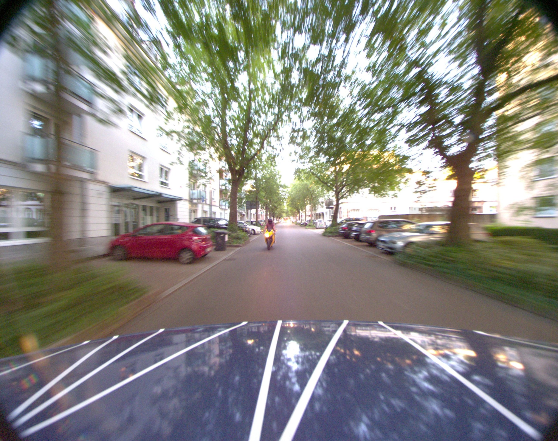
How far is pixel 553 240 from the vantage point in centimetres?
823

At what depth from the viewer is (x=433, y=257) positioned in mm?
5730

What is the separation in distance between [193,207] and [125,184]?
8564mm

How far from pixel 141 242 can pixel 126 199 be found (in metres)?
8.50

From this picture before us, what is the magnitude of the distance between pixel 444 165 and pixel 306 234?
15.6 metres

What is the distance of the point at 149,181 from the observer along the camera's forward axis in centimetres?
1337

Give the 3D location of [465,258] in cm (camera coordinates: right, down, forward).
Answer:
(500, 96, 529)

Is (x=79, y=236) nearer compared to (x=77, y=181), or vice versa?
(x=77, y=181)

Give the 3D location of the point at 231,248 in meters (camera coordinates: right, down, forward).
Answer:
(-2.82, 1.49, 11.37)

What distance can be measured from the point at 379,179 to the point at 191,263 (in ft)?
38.4

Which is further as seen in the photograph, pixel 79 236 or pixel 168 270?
pixel 79 236

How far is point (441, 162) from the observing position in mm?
5763

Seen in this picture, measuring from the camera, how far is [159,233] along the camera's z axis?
23.5 feet

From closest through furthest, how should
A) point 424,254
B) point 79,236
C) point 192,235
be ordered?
point 424,254 → point 192,235 → point 79,236

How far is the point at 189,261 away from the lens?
693cm

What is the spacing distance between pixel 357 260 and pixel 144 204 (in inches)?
603

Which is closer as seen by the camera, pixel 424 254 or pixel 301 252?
pixel 424 254

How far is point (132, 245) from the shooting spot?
692 centimetres

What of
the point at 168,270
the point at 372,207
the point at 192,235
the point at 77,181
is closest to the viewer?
the point at 168,270

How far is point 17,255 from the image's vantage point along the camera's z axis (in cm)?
675

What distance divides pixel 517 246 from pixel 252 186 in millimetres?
20306

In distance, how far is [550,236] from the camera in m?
8.25

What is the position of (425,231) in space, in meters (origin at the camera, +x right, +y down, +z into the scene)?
(6.91, 0.42, 9.30)
